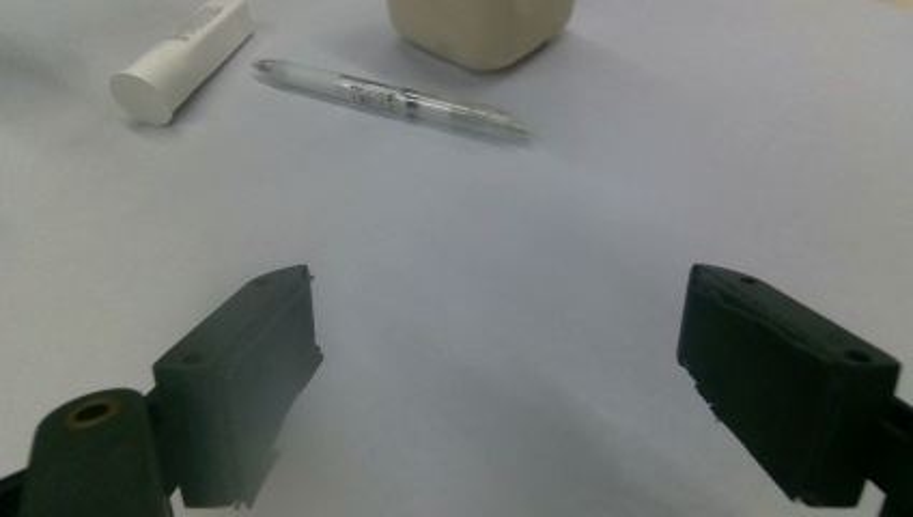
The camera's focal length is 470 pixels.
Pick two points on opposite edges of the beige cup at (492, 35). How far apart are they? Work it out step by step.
Physical size ≈ 8.1 cm
Endpoints: (401, 35), (556, 35)
Apparent size = 556 − 401 = 155 px
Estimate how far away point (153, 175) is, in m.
0.198
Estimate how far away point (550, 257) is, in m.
0.169
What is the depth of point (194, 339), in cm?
7.0
